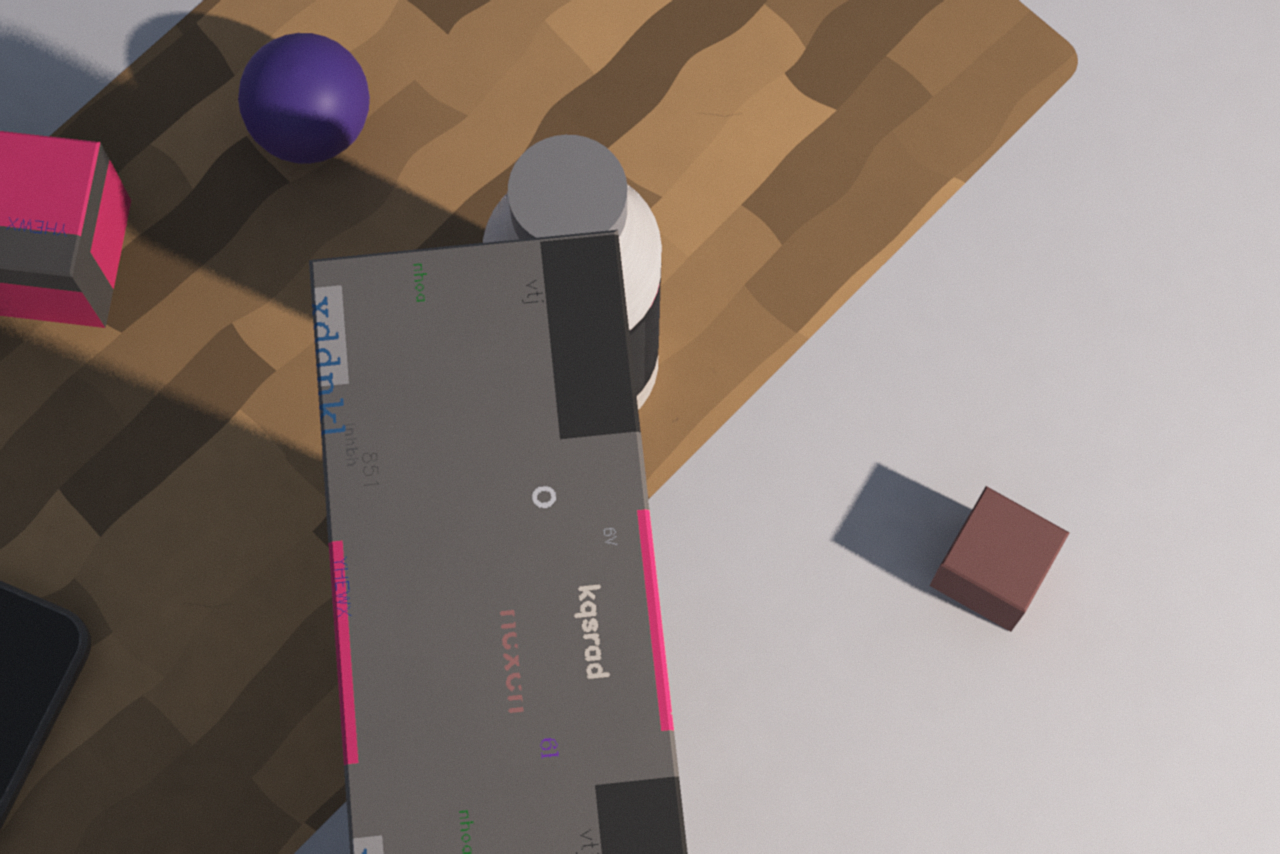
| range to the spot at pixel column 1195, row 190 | 726 mm |
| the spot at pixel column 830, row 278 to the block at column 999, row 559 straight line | 109 mm |
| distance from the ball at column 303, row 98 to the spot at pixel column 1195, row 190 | 277 mm |
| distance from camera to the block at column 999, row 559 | 663 mm |
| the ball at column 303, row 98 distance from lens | 693 mm |
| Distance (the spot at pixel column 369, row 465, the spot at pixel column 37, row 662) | 303 mm |
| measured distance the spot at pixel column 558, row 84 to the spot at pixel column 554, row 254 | 329 mm |
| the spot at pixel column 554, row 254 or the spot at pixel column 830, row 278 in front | the spot at pixel column 554, row 254 |
